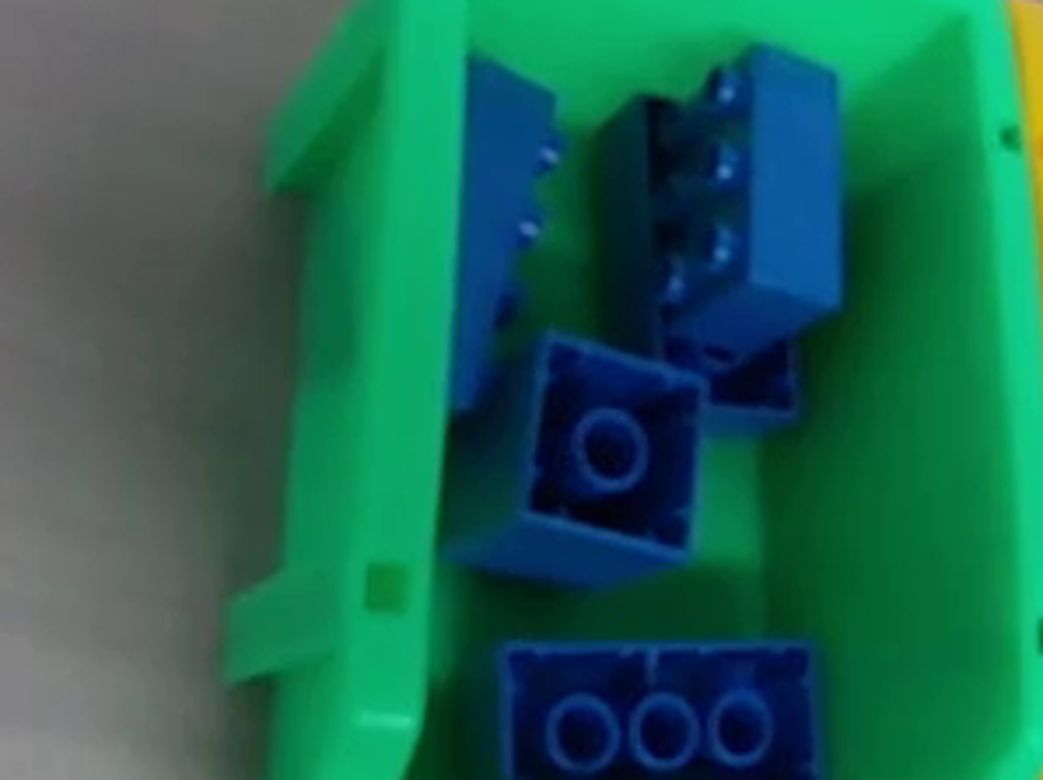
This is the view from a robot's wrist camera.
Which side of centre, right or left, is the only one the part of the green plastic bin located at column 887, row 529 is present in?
Right
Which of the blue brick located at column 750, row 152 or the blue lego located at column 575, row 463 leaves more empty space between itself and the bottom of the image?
The blue brick
